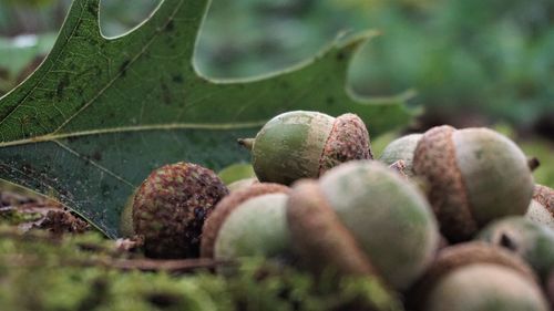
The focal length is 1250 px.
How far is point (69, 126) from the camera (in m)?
0.233
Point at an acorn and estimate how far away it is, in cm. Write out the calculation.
Position in the image: (362, 224)
Edges: (288, 205), (437, 242)
Span in the image = sqrt((437 - 288)^2 + (242 - 205)^2) = 154 px
Actual span ≈ 2.0 cm
Distance from the camera = focal length * actual span / span in the image = 1250 * 2.0 / 154 = 16.2 cm
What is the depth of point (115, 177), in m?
0.234
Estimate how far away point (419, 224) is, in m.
0.168
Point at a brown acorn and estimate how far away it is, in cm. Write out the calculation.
Position in the image: (306, 145)
Edges: (252, 155), (368, 134)
Span in the image = sqrt((368 - 252)^2 + (155 - 134)^2) = 118 px
Actual span ≈ 2.0 cm
Distance from the camera = focal length * actual span / span in the image = 1250 * 2.0 / 118 = 21.2 cm
